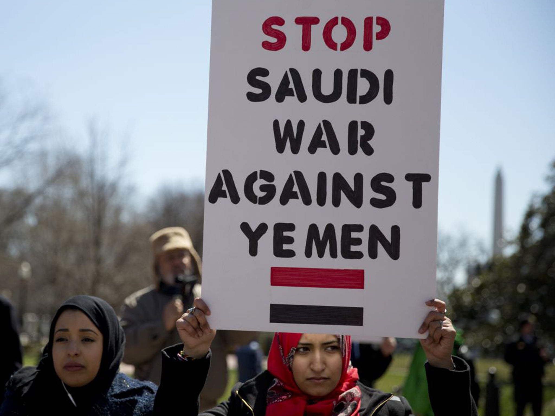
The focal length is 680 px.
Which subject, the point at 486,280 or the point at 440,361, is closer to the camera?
the point at 440,361

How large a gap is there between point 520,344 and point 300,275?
964 cm

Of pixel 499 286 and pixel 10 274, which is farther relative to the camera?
pixel 10 274

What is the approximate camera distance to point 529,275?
21.2 m

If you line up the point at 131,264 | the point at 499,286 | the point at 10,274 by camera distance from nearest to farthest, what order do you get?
the point at 499,286 → the point at 131,264 → the point at 10,274

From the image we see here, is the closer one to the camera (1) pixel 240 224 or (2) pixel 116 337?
(1) pixel 240 224

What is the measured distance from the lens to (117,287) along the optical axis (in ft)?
86.5

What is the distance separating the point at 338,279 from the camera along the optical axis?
245cm

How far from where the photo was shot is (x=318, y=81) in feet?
8.37

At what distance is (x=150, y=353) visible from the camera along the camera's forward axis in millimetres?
4484

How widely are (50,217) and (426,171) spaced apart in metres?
28.3

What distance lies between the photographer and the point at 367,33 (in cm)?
255

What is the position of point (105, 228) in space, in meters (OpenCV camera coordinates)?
(-6.19, 0.74, 24.56)

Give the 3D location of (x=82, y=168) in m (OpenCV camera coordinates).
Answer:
(-6.37, -1.29, 22.34)

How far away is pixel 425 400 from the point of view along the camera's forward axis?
5168 mm

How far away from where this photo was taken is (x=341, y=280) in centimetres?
245

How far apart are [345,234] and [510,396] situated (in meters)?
13.9

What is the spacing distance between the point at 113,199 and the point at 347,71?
20.7 meters

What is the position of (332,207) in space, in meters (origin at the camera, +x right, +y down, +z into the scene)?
(0.20, 0.00, 2.47)

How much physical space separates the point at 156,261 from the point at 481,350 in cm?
2189

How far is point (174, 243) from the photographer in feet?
16.1

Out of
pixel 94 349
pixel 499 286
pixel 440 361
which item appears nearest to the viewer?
pixel 440 361

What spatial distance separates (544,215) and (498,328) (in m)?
4.16
